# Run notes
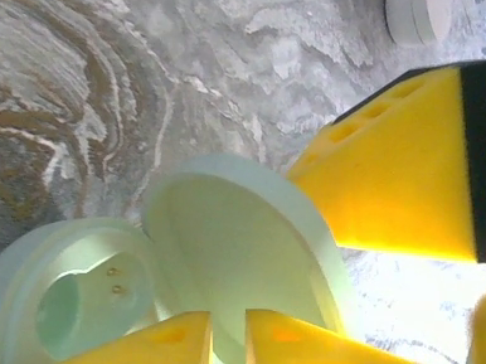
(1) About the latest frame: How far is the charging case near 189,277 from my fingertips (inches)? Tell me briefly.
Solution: 0.6 inches away.
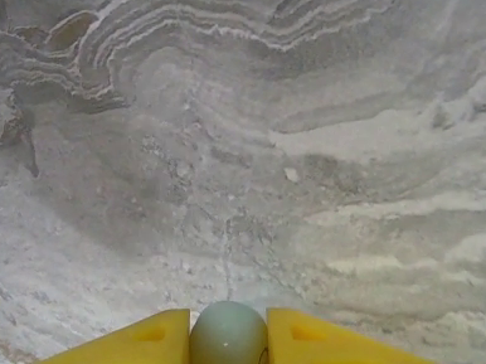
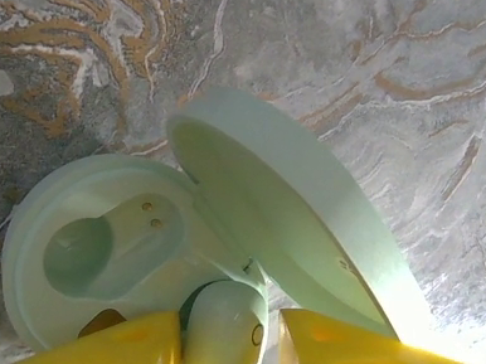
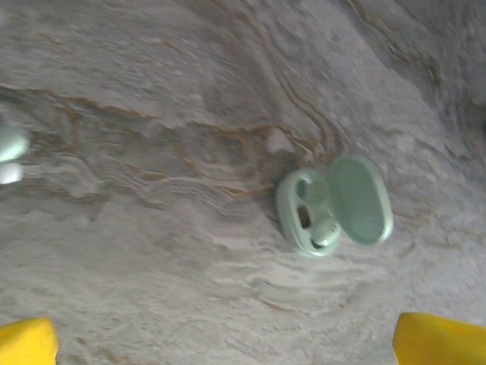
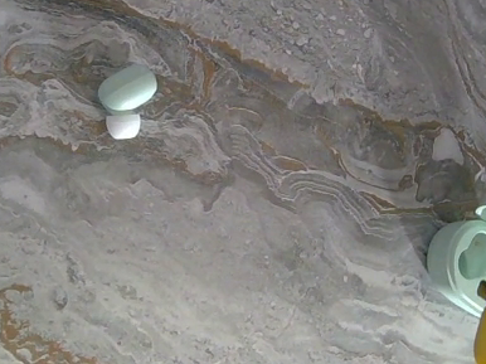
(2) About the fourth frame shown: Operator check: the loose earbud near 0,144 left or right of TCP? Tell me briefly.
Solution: From what I can see, left.
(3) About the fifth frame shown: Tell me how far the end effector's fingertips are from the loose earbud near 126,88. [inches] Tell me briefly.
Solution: 4.1 inches from the fingertips.
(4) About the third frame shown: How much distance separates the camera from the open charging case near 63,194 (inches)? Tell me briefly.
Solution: About 3.5 inches.
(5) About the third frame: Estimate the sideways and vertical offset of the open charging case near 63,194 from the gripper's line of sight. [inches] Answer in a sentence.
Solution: Move 1.1 inches to the left and 1.0 inches up to align with the open charging case near 63,194.
